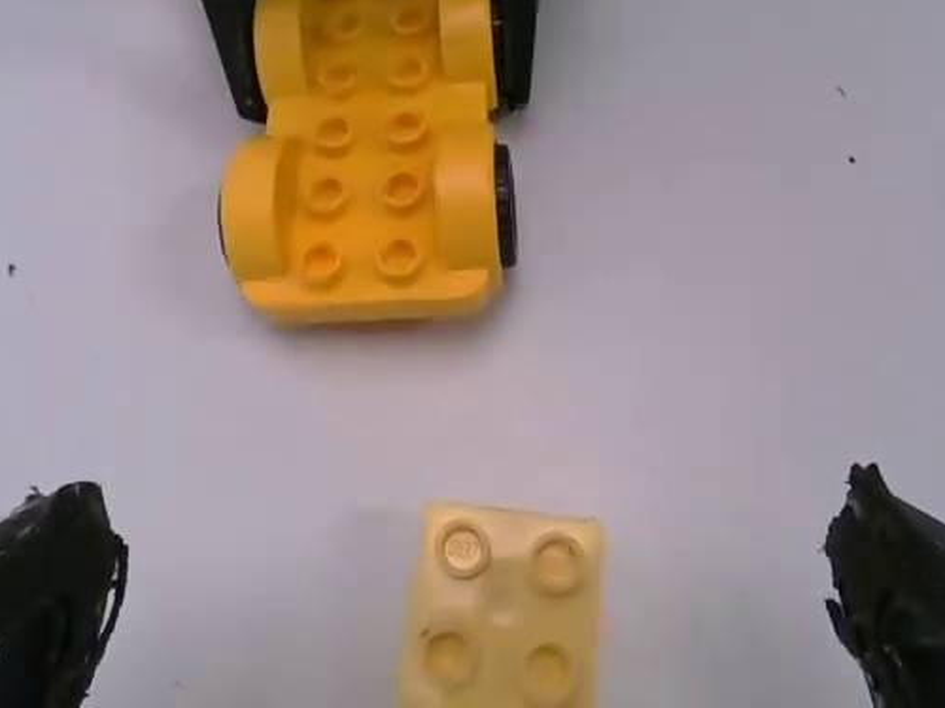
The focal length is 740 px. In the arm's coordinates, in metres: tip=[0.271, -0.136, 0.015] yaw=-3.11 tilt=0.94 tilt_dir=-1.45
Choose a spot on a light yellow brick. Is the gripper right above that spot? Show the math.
Light yellow brick: pixel (505, 605)
Going straight down, the gripper lands at: (495, 557)
Gap right in the picture: about 0.002 m
Gap up in the picture: about -0.008 m
Picture right, in the arm's axes = (cos(yaw), sin(yaw)) = (cos(-3.11), sin(-3.11)) = (-1.000, -0.032)
Picture up, in the arm's axes = (-sin(yaw), cos(yaw)) = (0.032, -1.000)
Move = gap right * picture right + gap up * picture up = 0.002 * (-1.000, -0.032) + (-0.008) * (0.032, -1.000) = (-0.002, 0.008) m
Goal = tip + move = (0.271, -0.136) + (-0.002, 0.008) = (0.269, -0.128) m
Length of the move = sqrt((-0.002)^2 + 0.008^2) = 0.008 m
Lined up (within 0.02 m)? 0.008 < 0.02, so yes
